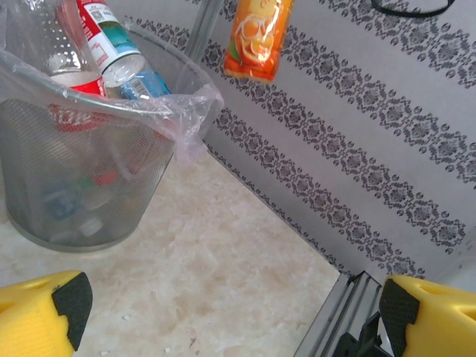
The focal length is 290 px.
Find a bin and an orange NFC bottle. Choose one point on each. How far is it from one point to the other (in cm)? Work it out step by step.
Bin: at (79, 187), depth ≈ 35.1 cm
Orange NFC bottle: at (253, 52), depth ≈ 32.2 cm
Difference across the image ≈ 25.7 cm
Depth difference = 35.1 − 32.2 = 2.9 cm
Total distance = √(difference across the image² + depth difference²) = √(25.7² + 2.9²) = 25.9 cm
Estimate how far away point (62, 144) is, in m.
0.306
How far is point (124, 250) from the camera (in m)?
0.484
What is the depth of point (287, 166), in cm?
78.0
